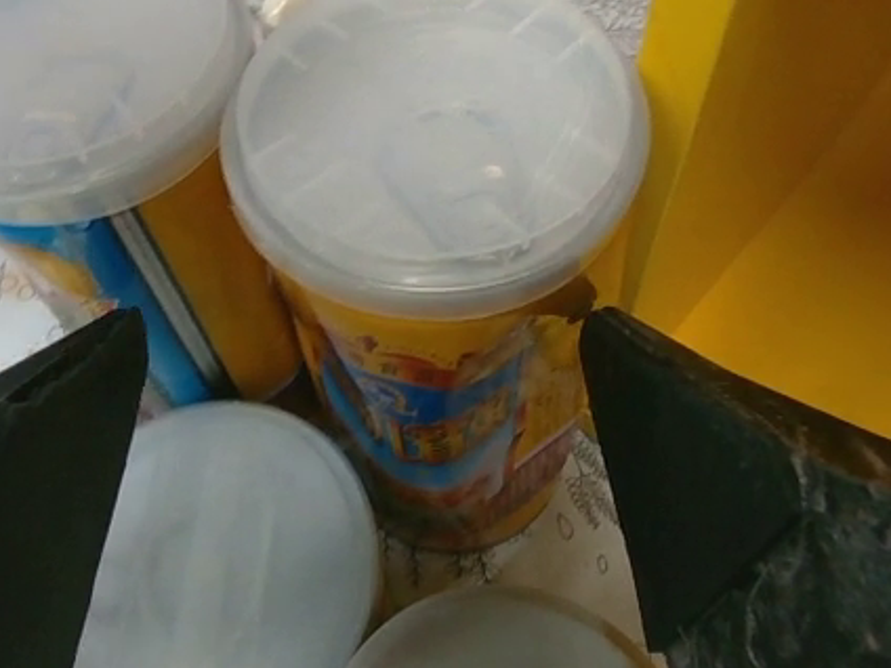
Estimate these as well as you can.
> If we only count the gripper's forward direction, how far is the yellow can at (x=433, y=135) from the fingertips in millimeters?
9 millimetres.
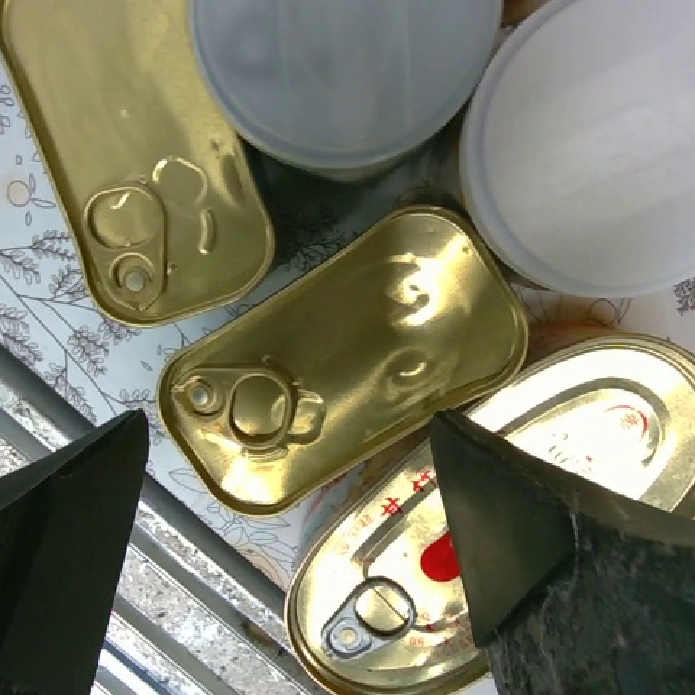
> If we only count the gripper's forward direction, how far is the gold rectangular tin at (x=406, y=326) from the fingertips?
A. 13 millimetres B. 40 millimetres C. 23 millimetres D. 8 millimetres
C.
